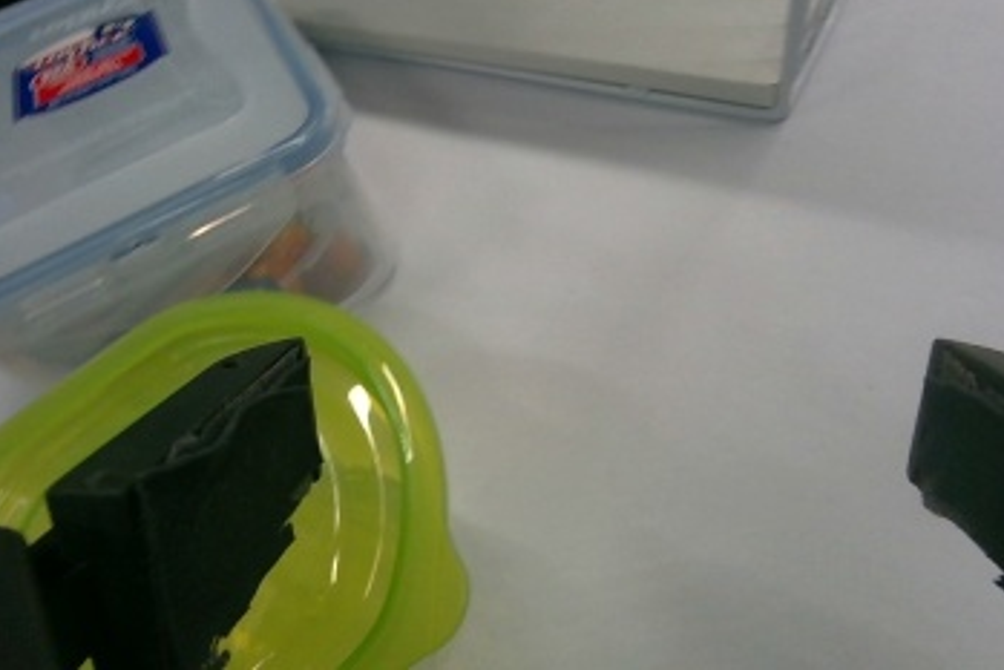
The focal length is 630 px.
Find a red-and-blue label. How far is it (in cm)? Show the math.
Position in the image: (87, 58)
Edge pixels: (15, 94), (157, 31)
Size in the image = sqrt((157 - 15)**2 + (94 - 31)**2) = 155 px
Physical size ~ 4.9 cm
Distance = focal length * physical size / size in the image = 630 * 4.9 / 155 = 19.9 cm
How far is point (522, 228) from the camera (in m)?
0.23
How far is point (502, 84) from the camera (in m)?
0.28
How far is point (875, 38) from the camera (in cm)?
25.9
